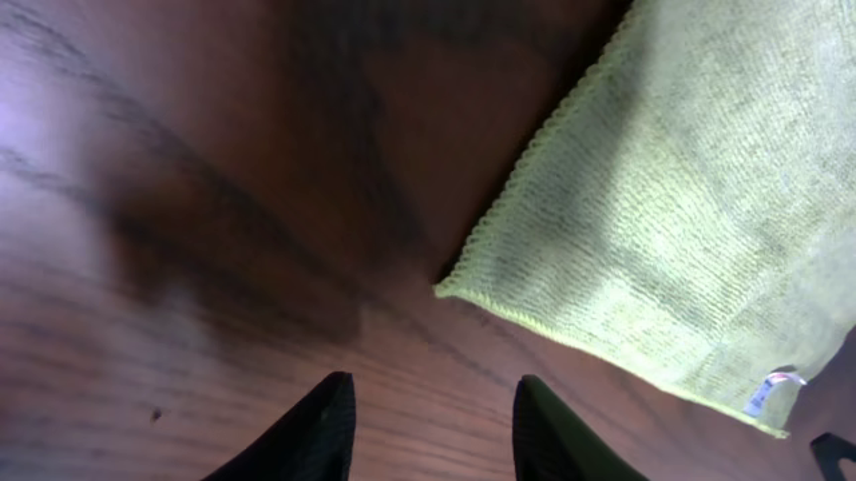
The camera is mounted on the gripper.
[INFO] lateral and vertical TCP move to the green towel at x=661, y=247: Right 8 centimeters; up 1 centimeter
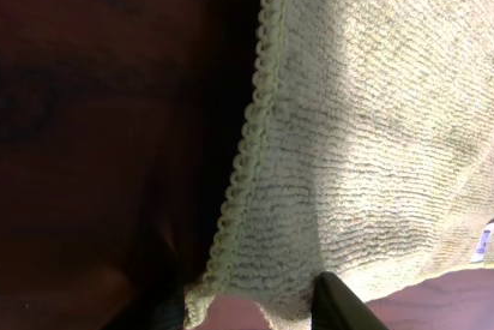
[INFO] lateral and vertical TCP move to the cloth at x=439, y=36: Right 6 centimeters; up 5 centimeters
